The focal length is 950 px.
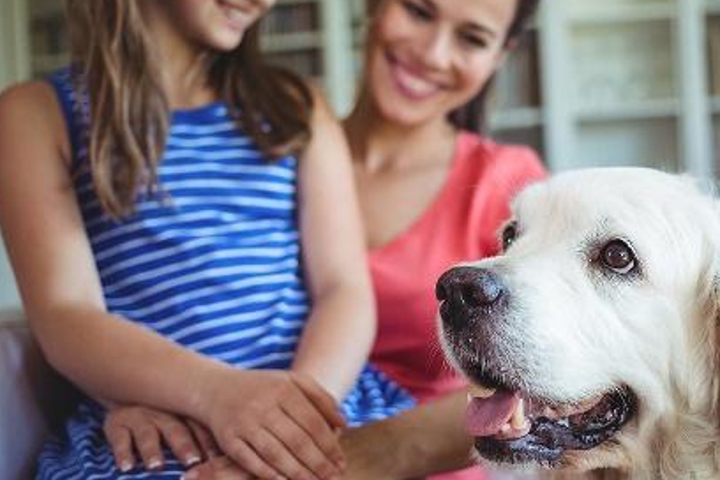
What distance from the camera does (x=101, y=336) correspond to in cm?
114

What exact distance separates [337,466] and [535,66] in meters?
3.59

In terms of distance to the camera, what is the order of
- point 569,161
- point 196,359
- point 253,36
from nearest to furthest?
point 196,359 < point 253,36 < point 569,161

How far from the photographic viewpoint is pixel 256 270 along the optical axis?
1.31 meters

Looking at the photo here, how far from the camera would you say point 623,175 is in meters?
0.96

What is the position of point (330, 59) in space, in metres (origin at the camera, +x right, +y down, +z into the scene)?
(-0.14, -0.86, 4.54)

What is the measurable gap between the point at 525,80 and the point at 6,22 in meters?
2.63

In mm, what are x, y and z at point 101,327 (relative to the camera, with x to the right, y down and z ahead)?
(-304, 103, 1143)

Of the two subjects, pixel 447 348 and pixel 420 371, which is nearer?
pixel 447 348

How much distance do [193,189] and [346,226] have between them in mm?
220

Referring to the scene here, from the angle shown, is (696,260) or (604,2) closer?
(696,260)

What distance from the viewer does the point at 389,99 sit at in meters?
1.64

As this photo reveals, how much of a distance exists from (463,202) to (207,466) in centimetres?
70

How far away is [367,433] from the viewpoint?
3.68ft

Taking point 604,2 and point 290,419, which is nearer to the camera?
point 290,419

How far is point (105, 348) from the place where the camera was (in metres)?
1.13

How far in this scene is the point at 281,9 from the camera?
4.61 m

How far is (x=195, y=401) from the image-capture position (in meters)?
1.08

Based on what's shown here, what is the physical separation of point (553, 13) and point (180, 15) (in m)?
3.23

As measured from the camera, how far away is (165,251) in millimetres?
1277

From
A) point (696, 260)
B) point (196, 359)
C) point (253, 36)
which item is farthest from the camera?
point (253, 36)

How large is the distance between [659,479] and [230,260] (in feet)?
2.06

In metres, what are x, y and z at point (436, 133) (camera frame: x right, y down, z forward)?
(0.14, -0.19, 1.73)
